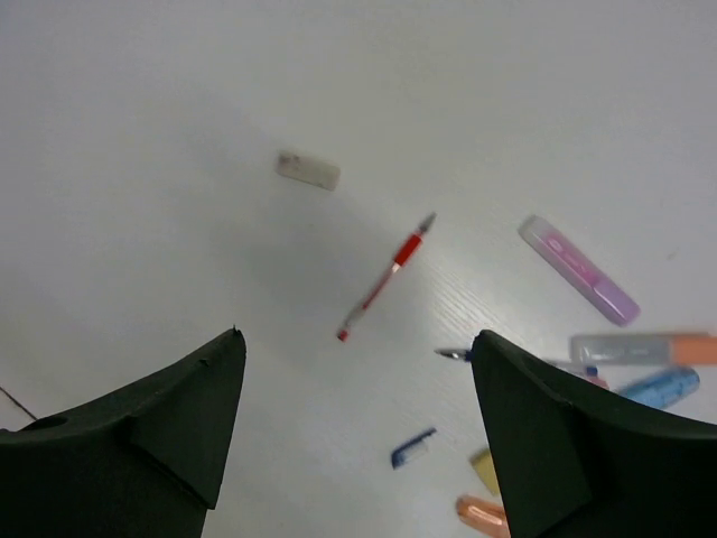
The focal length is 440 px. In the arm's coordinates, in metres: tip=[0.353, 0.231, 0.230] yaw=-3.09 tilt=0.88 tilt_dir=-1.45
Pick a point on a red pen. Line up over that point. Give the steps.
Red pen: at (409, 247)
Where the gripper would land: (384, 304)
Error right in the picture ≈ 0.023 m
Error up in the picture ≈ 0.050 m
Picture right, in the arm's axes = (cos(yaw), sin(yaw)) = (cos(-3.09), sin(-3.09)) = (-0.999, -0.052)
Picture up, in the arm's axes = (-sin(yaw), cos(yaw)) = (0.052, -0.999)
Move = error right × picture right + error up × picture up = 0.023 × (-0.999, -0.052) + 0.050 × (0.052, -0.999) = (-0.020, -0.051) m
Target = tip + move = (0.353, 0.231) + (-0.020, -0.051) = (0.333, 0.180) m
Distance to move = √((-0.020)² + (-0.051)²) = 0.055 m
Lined up already (within 0.02 m)? 0.055 ≥ 0.02, so no
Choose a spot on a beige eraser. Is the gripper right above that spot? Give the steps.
Beige eraser: at (312, 170)
Where the gripper would land: (384, 304)
Error right in the picture ≈ -0.062 m
Error up in the picture ≈ 0.118 m
Picture right, in the arm's axes = (cos(yaw), sin(yaw)) = (cos(-3.09), sin(-3.09)) = (-0.999, -0.052)
Picture up, in the arm's axes = (-sin(yaw), cos(yaw)) = (0.052, -0.999)
Move = error right × picture right + error up × picture up = -0.062 × (-0.999, -0.052) + 0.118 × (0.052, -0.999) = (0.068, -0.115) m
Target = tip + move = (0.353, 0.231) + (0.068, -0.115) = (0.421, 0.116) m
Distance to move = √(0.068² + (-0.115)²) = 0.134 m
Lined up (within 0.02 m)? 0.134 ≥ 0.02, so no
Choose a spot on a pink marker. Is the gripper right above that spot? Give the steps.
Pink marker: at (606, 296)
Where the gripper would land: (384, 304)
Error right in the picture ≈ 0.186 m
Error up in the picture ≈ 0.006 m
Picture right, in the arm's axes = (cos(yaw), sin(yaw)) = (cos(-3.09), sin(-3.09)) = (-0.999, -0.052)
Picture up, in the arm's axes = (-sin(yaw), cos(yaw)) = (0.052, -0.999)
Move = error right × picture right + error up × picture up = 0.186 × (-0.999, -0.052) + 0.006 × (0.052, -0.999) = (-0.186, -0.016) m
Target = tip + move = (0.353, 0.231) + (-0.186, -0.016) = (0.167, 0.215) m
Distance to move = √((-0.186)² + (-0.016)²) = 0.187 m
Lined up (within 0.02 m)? 0.187 ≥ 0.02, so no
